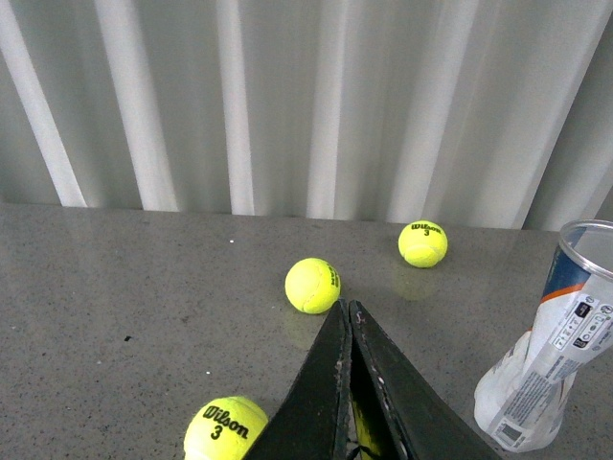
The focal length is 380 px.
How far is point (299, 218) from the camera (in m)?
0.68
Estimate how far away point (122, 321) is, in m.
0.45
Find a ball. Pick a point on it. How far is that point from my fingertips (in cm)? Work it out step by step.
Where the fingertips would meet: pixel (339, 316), depth ≈ 10.2 cm
Ball: pixel (311, 282), depth ≈ 44.6 cm
Forward = object depth − fingertip depth = 44.6 − 10.2 = 34.4 cm
Right of the fingertips ≈ -0.2 cm
Down from the fingertips ≈ 3.3 cm
Straight-line distance = √(forward² + right² + down²) = √(34.4² + (-0.2)² + 3.3²) = 34.6 cm
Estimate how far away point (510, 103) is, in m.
0.58
